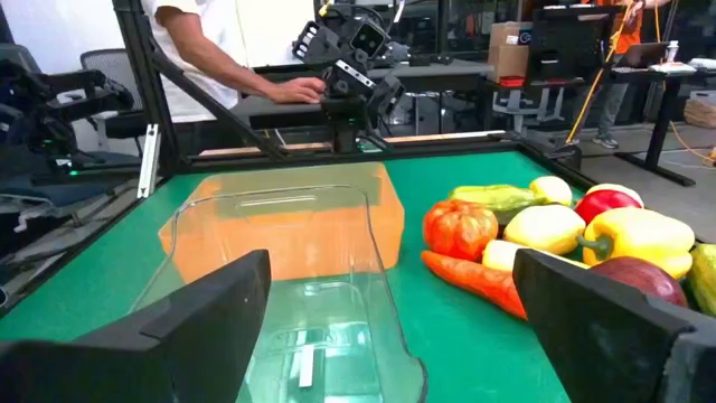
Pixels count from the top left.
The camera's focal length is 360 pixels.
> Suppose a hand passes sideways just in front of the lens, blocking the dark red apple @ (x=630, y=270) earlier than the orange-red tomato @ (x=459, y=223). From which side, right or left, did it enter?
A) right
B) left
A
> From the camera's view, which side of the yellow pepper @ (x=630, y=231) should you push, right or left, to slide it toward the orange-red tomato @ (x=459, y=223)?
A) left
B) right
B
